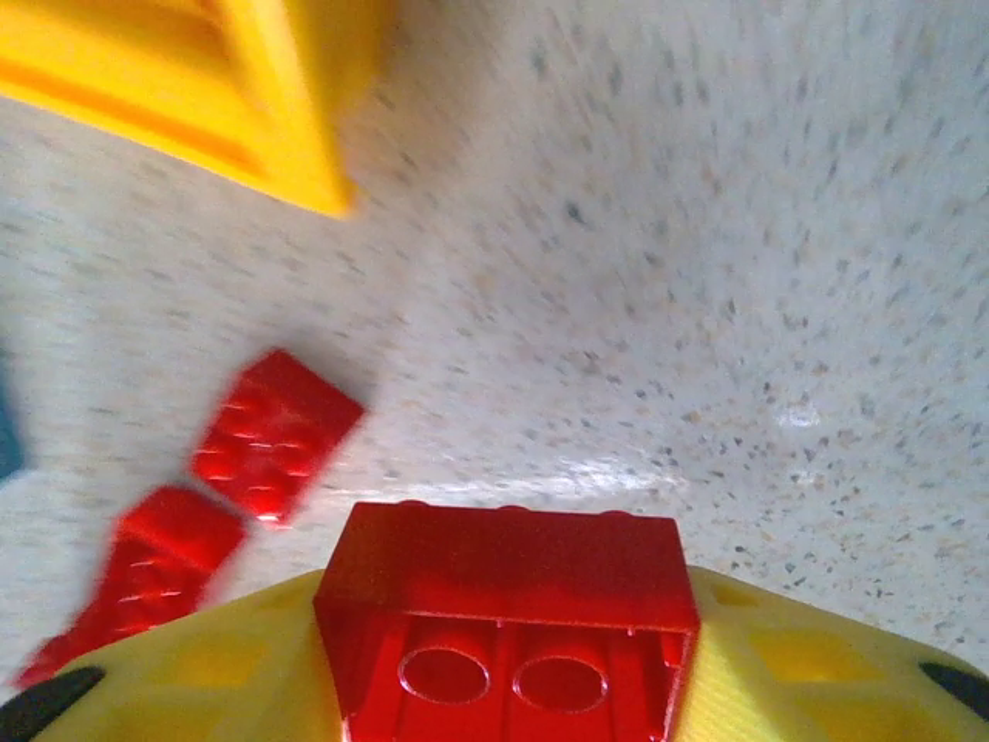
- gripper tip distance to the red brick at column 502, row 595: 0.020 meters
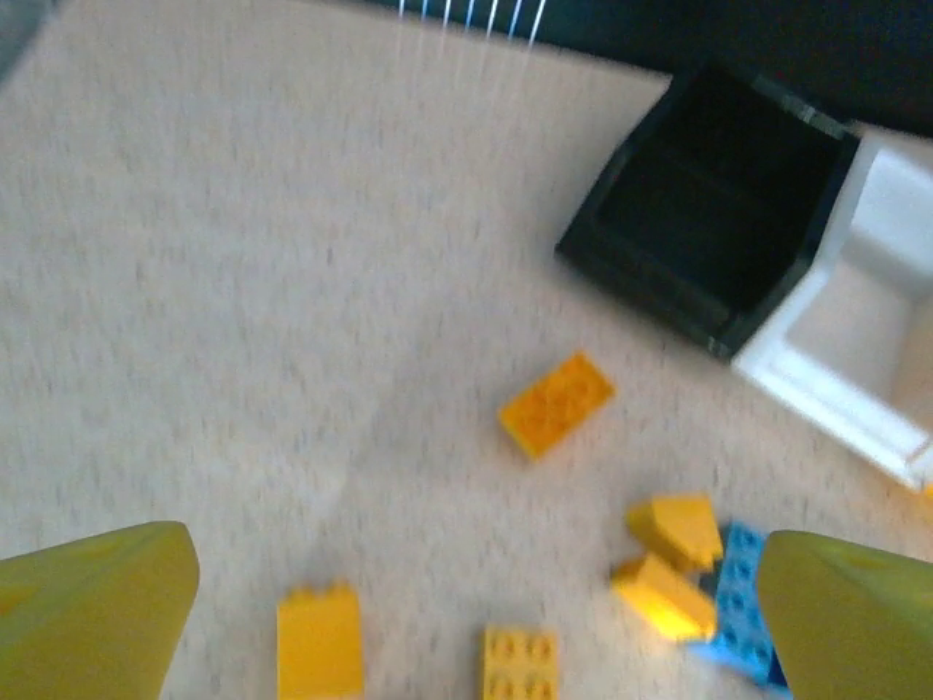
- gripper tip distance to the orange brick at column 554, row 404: 0.212 meters
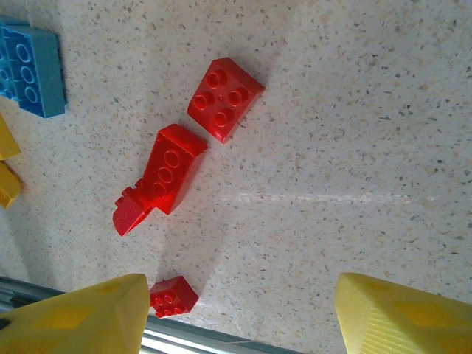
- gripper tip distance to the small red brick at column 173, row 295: 0.216 meters
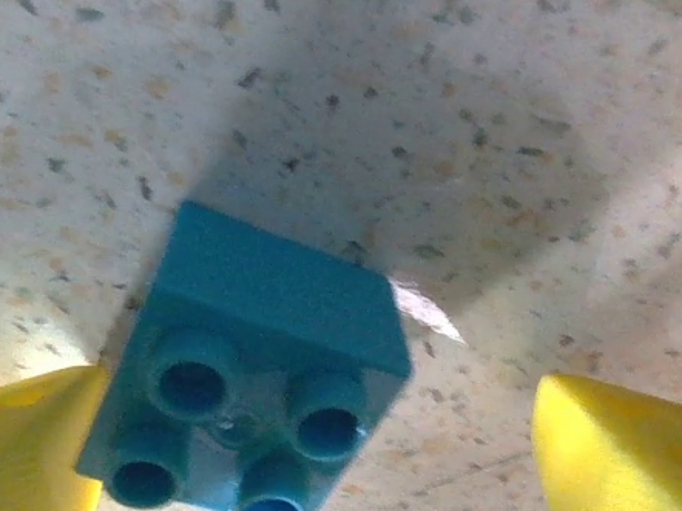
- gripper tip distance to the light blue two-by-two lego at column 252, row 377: 0.027 meters
